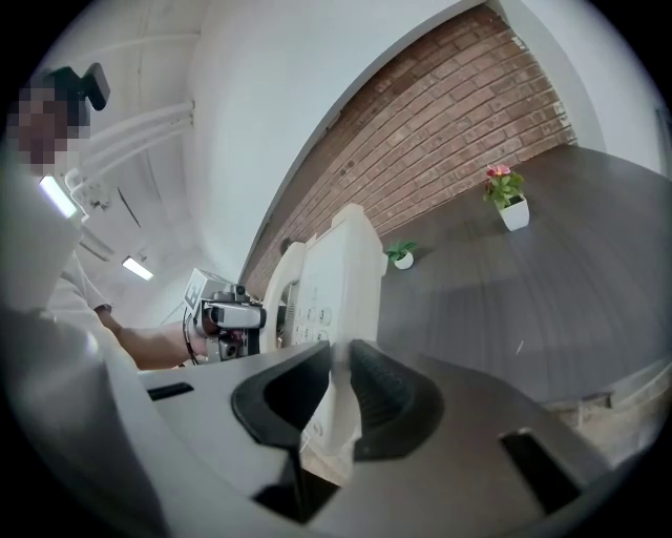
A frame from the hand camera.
point [412, 212] or point [298, 364] in front: Point [298, 364].
distance point [298, 364] to the phone at [330, 283]: 7.3 cm.
depth at point [422, 257]: 47.9 cm.
depth at the phone at [330, 283]: 13.5 cm.
